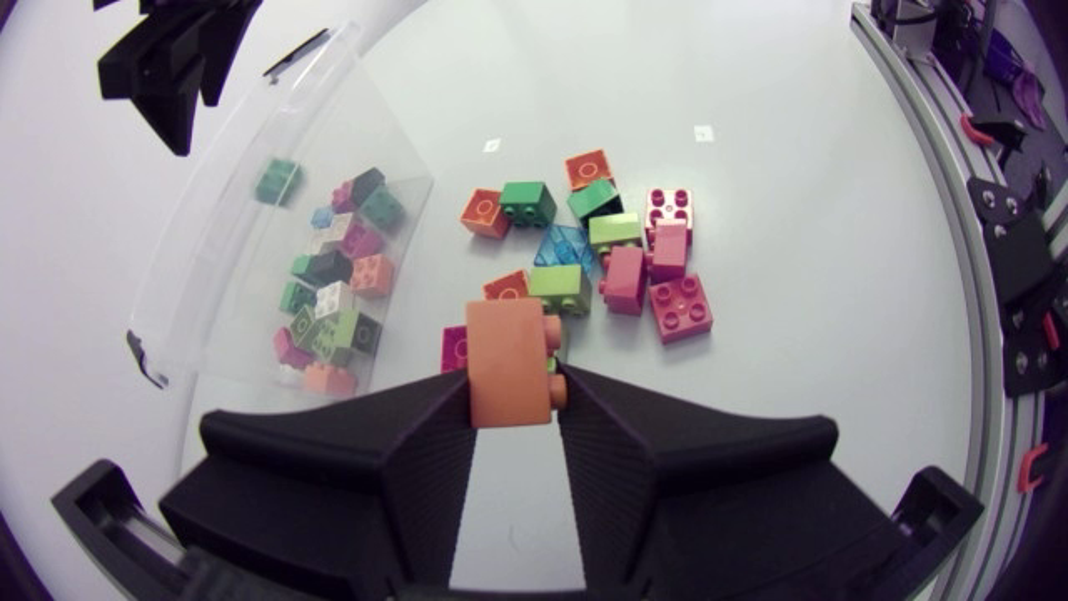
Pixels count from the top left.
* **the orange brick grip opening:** 1.8 cm
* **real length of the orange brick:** 3.1 cm
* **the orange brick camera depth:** 8.8 cm
